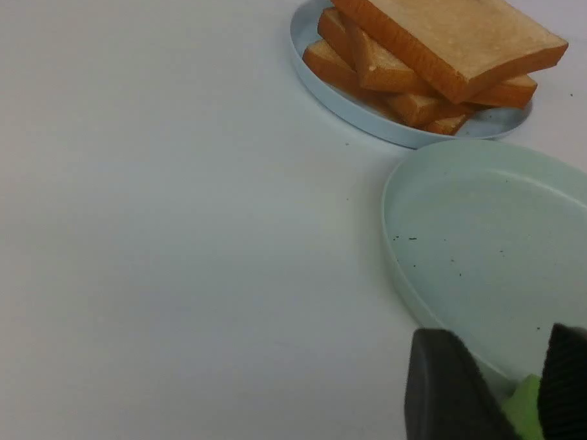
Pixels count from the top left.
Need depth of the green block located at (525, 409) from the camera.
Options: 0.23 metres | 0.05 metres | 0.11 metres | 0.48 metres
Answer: 0.23 metres
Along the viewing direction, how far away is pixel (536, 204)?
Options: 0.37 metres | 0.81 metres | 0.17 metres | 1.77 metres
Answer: 0.37 metres
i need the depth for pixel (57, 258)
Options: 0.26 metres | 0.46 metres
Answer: 0.26 metres
